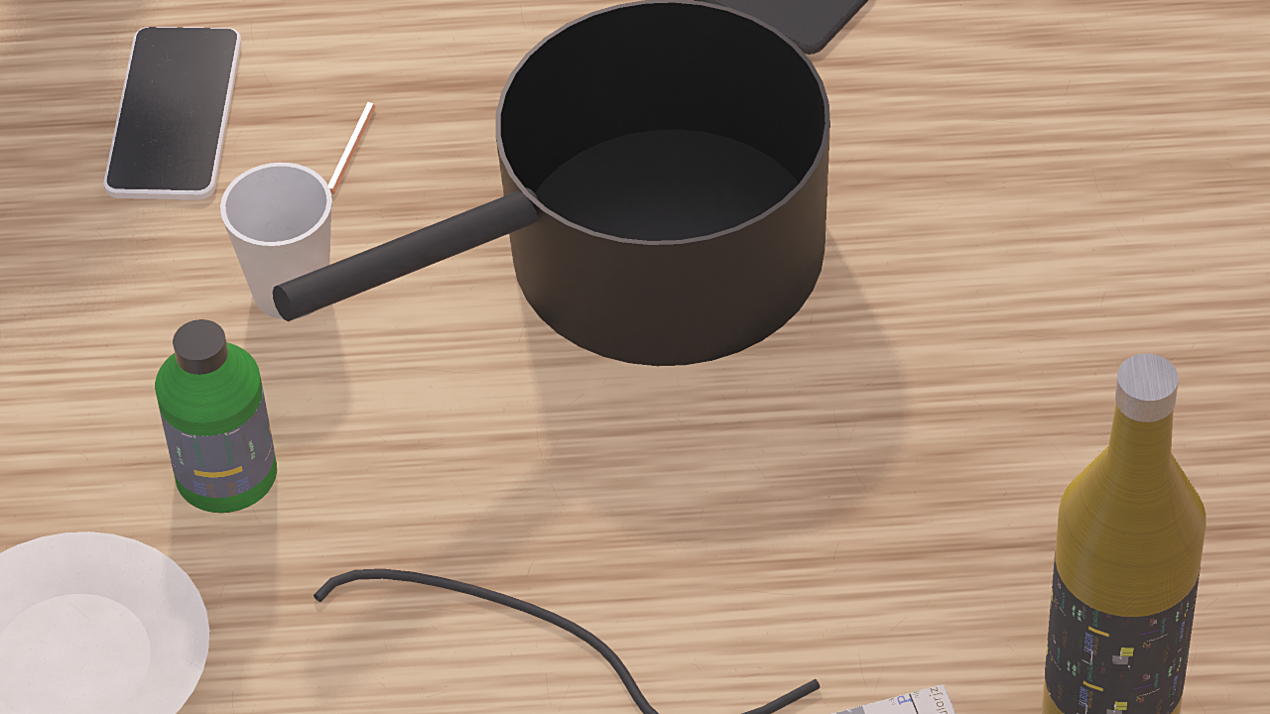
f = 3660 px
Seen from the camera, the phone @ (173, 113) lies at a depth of 8 ft.
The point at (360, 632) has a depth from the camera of 7 ft.
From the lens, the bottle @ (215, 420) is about 7 ft away.
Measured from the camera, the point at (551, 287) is 7 ft away.
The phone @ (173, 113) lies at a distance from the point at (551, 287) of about 1 ft.
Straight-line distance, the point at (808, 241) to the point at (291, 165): 1 ft.
